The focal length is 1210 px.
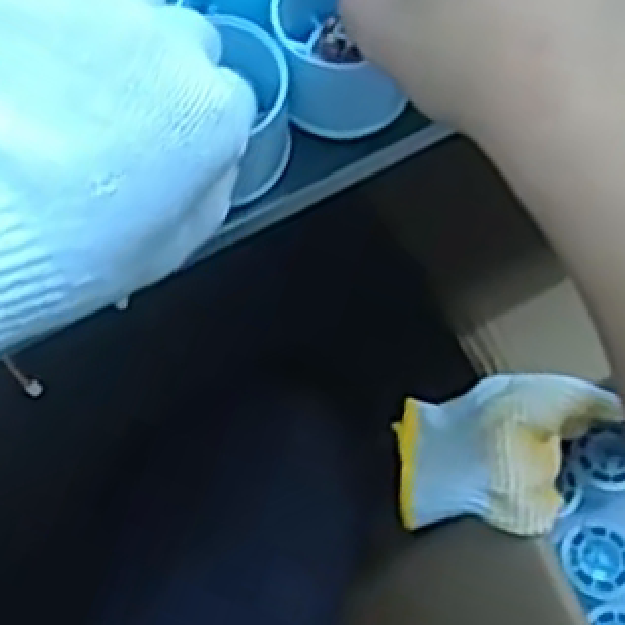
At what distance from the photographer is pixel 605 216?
0.329 m

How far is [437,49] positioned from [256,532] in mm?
318

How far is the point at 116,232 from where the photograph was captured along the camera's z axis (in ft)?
1.062

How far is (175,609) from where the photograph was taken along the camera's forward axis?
58.8 centimetres

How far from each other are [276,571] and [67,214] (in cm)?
32.5

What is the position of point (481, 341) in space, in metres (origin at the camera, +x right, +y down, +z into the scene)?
(0.105, 0.017, 0.780)

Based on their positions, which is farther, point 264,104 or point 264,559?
point 264,559

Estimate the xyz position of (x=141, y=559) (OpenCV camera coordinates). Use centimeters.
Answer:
(-8.5, 12.1, 60.7)

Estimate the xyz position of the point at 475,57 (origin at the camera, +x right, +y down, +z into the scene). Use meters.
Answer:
(0.047, -0.074, 0.352)

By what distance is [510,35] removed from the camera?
34.6 cm

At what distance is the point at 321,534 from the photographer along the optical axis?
0.613m

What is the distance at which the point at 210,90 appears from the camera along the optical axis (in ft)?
1.073

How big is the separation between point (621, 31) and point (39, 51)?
16.0 cm

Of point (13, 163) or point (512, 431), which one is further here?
point (512, 431)

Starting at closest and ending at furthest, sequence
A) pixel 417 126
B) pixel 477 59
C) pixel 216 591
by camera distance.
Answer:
pixel 477 59 → pixel 417 126 → pixel 216 591

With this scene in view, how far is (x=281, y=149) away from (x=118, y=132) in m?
0.145

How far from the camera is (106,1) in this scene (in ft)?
1.088

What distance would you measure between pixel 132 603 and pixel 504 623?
24.6 cm

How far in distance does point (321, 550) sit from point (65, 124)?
1.128 feet

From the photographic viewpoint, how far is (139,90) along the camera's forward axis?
0.320 meters

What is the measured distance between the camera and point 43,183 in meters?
0.313

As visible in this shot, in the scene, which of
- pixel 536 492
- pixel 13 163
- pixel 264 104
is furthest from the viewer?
pixel 536 492

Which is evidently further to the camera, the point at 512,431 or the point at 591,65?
the point at 512,431
